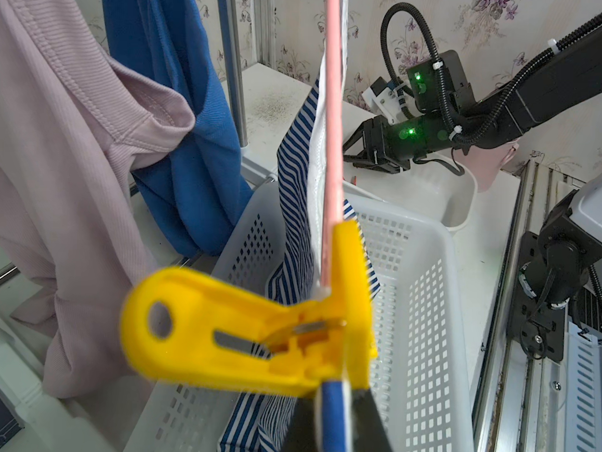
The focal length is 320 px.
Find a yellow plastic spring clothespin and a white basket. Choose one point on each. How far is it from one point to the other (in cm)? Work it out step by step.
Yellow plastic spring clothespin: pixel (318, 337), depth ≈ 6.9 cm
White basket: pixel (417, 369), depth ≈ 36.2 cm
Offset across the image ≈ 19.2 cm
Depth offset = 36.2 − 6.9 = 29.3 cm
Straight-line distance = √(offset across the image² + depth offset²) = √(19.2² + 29.3²) = 35.0 cm
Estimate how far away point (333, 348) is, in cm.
6.6
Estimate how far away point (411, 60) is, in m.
0.749
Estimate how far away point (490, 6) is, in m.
0.618
